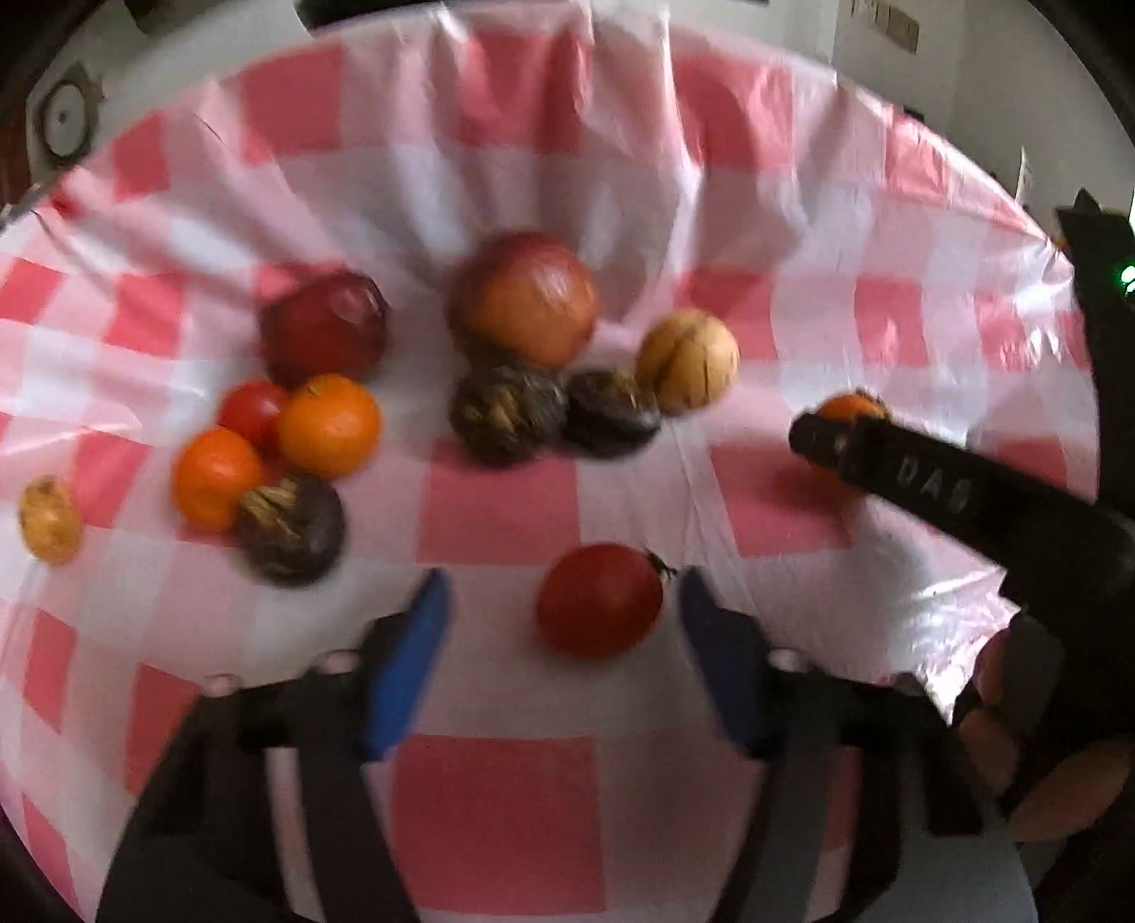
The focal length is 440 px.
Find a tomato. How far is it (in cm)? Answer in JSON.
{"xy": [600, 601], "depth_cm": 10.9}
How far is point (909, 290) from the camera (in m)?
0.19
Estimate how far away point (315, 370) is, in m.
0.16
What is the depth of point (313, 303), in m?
0.15
